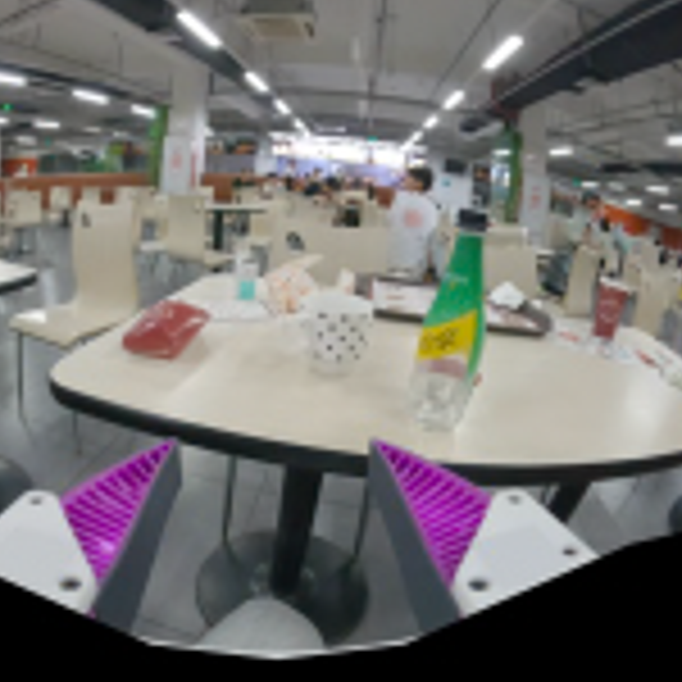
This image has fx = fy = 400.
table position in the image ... (566, 411)
